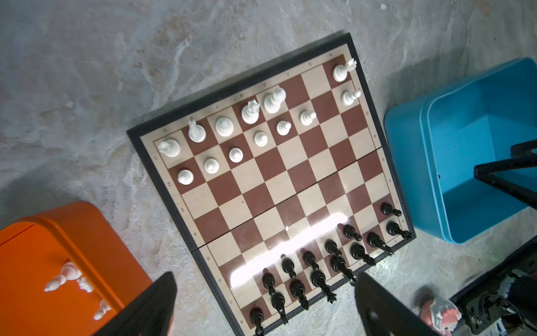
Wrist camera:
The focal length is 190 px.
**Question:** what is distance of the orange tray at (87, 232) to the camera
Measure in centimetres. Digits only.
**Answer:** 18.8

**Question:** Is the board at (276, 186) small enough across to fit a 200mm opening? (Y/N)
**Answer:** N

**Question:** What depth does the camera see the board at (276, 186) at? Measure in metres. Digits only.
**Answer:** 0.237

